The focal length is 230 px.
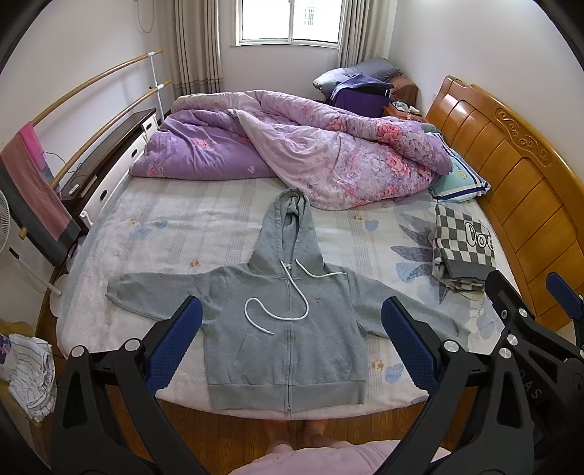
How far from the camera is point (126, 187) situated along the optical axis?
2.786ft

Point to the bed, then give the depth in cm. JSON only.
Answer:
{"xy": [153, 234], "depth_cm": 71.9}

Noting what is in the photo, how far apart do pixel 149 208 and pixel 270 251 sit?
0.56 meters

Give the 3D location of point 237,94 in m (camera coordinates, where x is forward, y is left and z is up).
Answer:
(1.205, 0.366, 0.911)

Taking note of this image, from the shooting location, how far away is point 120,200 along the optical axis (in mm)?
798

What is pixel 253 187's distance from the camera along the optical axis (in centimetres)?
91.6

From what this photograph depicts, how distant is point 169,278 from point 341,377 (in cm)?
58.0

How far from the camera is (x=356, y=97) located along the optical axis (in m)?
1.89

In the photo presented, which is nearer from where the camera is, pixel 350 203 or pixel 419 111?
pixel 350 203

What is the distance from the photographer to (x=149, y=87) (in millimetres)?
1732

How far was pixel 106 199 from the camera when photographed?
125.4 centimetres

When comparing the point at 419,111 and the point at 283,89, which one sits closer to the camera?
the point at 419,111

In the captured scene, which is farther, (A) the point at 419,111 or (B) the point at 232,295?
(A) the point at 419,111

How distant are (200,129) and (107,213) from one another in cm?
64.9

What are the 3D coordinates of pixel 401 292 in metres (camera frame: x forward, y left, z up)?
(0.648, -0.349, -0.185)

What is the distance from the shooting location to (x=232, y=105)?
1177 mm

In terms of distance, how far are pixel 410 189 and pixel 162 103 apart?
303.5 cm

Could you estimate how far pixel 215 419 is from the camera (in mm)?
709
